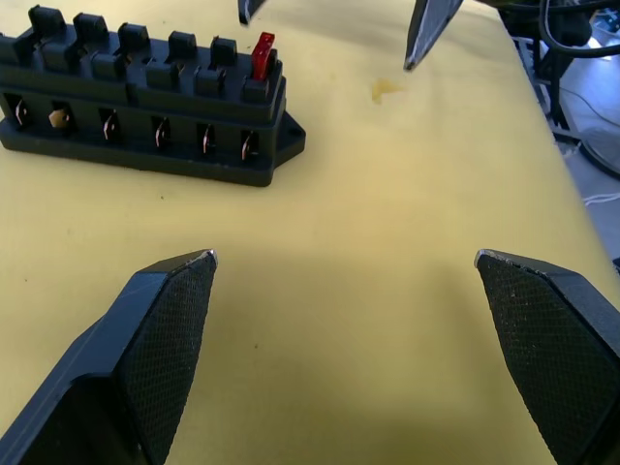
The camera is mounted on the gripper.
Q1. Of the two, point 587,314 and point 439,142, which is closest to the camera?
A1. Point 587,314, I think.

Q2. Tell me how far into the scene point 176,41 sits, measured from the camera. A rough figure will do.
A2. It's 13cm away.

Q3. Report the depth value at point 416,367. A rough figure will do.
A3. Close to 10cm.

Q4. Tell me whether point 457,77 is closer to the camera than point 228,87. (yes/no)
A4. no

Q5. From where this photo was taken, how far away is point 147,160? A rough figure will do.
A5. Point 147,160 sits about 13cm away.

